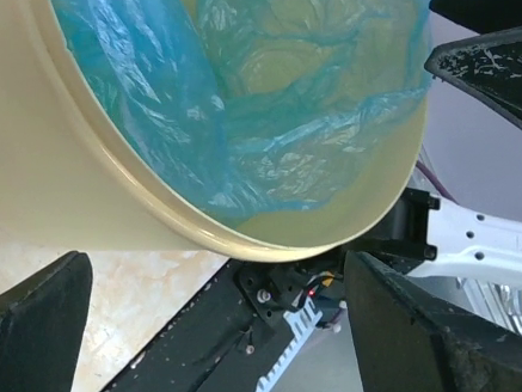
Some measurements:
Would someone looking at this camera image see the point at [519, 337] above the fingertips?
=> no
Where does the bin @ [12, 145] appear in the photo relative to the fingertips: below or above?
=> above
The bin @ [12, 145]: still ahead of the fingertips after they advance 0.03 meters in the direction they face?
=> yes
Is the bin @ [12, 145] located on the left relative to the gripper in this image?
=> yes
